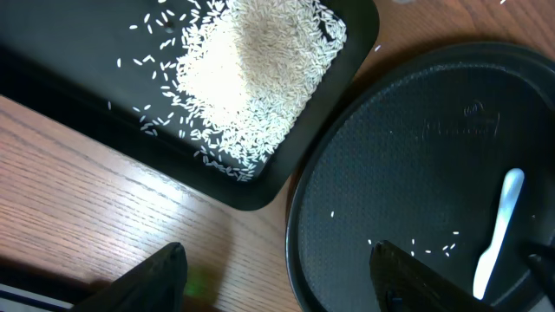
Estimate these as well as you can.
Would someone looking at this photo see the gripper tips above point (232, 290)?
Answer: yes
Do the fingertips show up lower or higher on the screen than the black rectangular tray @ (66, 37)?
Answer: lower
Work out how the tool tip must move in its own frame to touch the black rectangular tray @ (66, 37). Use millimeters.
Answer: left by 157, up by 61 and forward by 153
